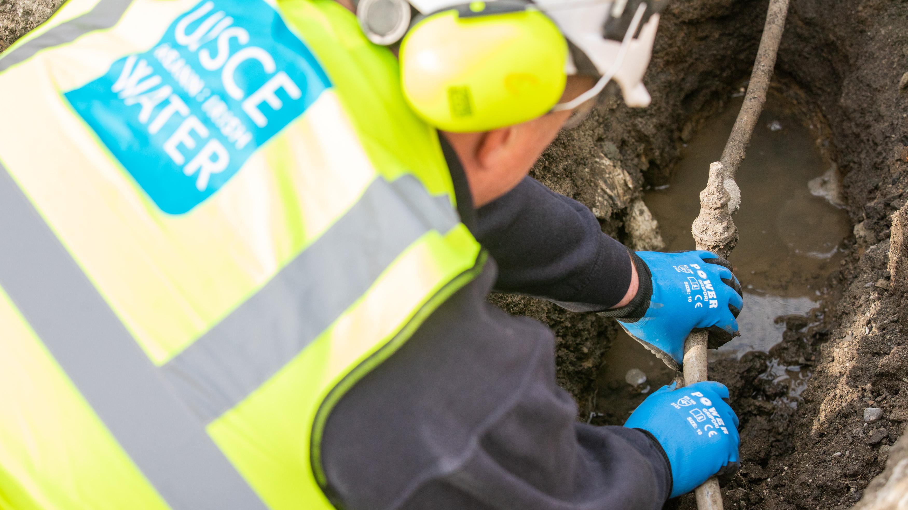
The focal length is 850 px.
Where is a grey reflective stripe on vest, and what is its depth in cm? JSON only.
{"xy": [304, 295], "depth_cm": 73.7}
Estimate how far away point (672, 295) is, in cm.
131.3
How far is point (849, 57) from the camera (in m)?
1.772
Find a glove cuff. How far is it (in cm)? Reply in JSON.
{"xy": [663, 457], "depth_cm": 107.1}
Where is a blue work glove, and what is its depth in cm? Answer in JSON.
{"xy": [680, 301], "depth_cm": 130.4}
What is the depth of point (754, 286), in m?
1.665
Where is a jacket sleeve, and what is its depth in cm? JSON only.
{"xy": [553, 249], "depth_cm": 118.8}
